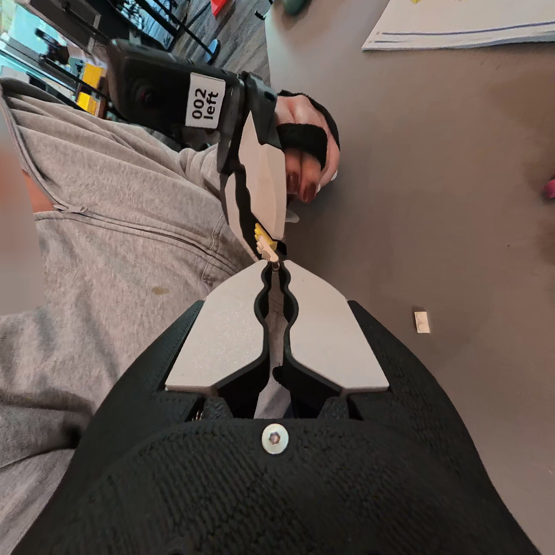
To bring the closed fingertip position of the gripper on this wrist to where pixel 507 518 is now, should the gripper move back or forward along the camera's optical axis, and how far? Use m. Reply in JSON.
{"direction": "back", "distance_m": 0.102}

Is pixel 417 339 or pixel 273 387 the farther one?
pixel 273 387

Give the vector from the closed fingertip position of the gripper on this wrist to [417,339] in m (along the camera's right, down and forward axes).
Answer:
(0.111, 0.057, 0.039)

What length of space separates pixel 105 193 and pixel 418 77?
0.327 m

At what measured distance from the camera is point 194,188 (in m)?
0.290

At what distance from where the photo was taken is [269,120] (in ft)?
0.464

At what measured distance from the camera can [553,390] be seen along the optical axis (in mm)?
135

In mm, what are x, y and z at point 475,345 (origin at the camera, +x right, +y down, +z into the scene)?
(137, 47, 160)

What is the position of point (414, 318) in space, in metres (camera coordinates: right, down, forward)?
(0.110, 0.033, 0.187)

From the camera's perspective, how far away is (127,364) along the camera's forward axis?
20.6cm

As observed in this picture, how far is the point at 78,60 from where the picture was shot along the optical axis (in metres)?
1.755

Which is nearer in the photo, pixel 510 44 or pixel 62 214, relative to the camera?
pixel 510 44

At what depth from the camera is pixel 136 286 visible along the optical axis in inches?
8.84

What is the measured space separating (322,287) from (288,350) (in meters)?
0.039

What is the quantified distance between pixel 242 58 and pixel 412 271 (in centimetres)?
246.2

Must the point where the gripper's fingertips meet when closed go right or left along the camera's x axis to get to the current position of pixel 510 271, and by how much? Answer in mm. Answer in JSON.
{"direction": "right", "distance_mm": 155}

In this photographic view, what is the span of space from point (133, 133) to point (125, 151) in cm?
6.6

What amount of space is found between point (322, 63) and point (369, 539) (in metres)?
0.408

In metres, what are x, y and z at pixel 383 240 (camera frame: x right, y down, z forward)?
(0.097, -0.034, 0.213)

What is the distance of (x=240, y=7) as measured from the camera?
200.3 centimetres

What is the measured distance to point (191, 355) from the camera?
7.2 cm

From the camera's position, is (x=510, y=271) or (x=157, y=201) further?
(x=157, y=201)

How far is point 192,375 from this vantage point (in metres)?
0.067

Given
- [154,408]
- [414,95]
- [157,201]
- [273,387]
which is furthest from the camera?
[273,387]

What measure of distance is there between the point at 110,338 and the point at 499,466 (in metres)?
0.301

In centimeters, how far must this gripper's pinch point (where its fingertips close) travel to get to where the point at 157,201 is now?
19.5

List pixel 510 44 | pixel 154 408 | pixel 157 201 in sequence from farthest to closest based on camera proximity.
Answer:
pixel 157 201 → pixel 510 44 → pixel 154 408
